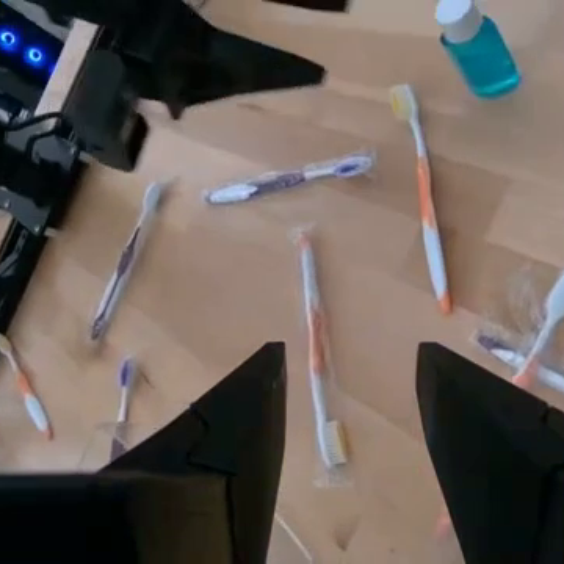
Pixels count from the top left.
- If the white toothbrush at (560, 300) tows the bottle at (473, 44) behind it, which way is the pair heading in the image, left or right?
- right
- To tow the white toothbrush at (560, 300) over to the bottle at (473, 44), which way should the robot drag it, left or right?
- left
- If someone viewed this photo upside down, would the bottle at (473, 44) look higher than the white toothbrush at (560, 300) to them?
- no
